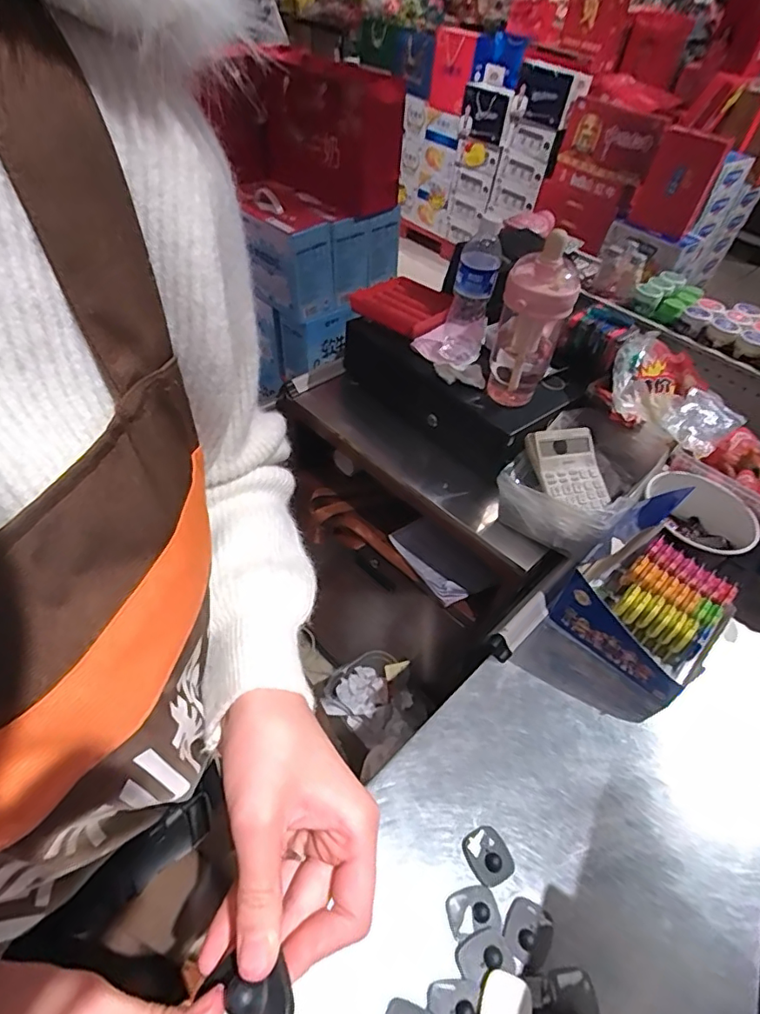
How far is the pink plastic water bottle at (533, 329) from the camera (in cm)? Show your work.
Edge pixels: (565, 231), (494, 402)
Real size ≈ 27.2 cm
Apparent size = √((565 − 494)² + (402 − 231)²) = 185 px
Focal length ≈ 530 px
Depth = focal length × real size / apparent size = 530 × 27.2 / 185 = 77.9 cm
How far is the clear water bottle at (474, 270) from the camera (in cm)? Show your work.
Edge pixels: (485, 215), (469, 324)
Real size ≈ 17.8 cm
Apparent size = √((485 − 469)² + (324 − 215)²) = 110 px
Depth = focal length × real size / apparent size = 530 × 17.8 / 110 = 85.8 cm
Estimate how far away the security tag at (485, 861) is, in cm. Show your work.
Edge pixels: (472, 830), (503, 882)
Real size ≈ 5.9 cm
Apparent size = √((503 − 472)² + (882 − 830)²) = 61 px
Depth = focal length × real size / apparent size = 530 × 5.9 / 61 = 51.3 cm
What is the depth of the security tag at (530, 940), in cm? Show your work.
Edge pixels: (524, 898), (524, 973)
Real size ≈ 6.7 cm
Apparent size = 973 − 898 = 75 px
Depth = focal length × real size / apparent size = 530 × 6.7 / 75 = 47.3 cm
